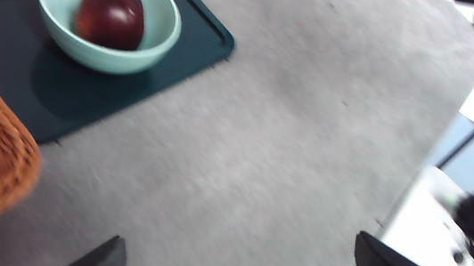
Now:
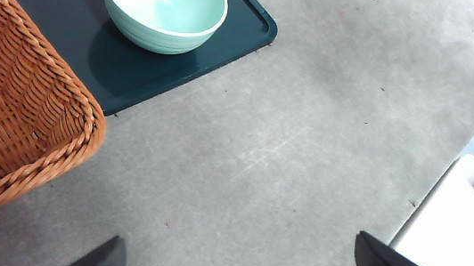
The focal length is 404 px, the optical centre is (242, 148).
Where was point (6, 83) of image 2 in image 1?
out of view
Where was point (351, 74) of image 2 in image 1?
[312, 88]
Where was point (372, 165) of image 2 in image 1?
[337, 183]
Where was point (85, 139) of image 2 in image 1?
[15, 176]
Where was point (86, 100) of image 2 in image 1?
[17, 132]
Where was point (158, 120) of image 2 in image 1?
[106, 147]
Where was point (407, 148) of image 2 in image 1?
[371, 163]
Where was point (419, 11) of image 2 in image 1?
[378, 22]
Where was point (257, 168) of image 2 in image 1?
[217, 194]
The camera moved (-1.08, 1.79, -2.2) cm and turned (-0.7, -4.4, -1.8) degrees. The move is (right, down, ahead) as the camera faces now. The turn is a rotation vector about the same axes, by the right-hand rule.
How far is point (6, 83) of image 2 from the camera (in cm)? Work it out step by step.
Match in image 1: out of view, so can't triangulate
Depth ≈ 31.9 cm
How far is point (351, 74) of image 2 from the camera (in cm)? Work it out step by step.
Match in image 1: (312, 88)
Lens distortion: small
With the camera's turn undone = (312, 88) rotated by (0.7, 4.4, 1.8) degrees = (347, 85)
Shift in y = 85 − 74 = 11 px
Pixels from centre = 85 − 148 = -63 px
Depth = (focal length × move down − pixels from centre × move ahead) ÷ shift = (404 × 1.79 − (-63) × (-2.2)) ÷ 11 = (723.16 − 138.6) ÷ 11 = 584.56 ÷ 11 = 53.1 cm
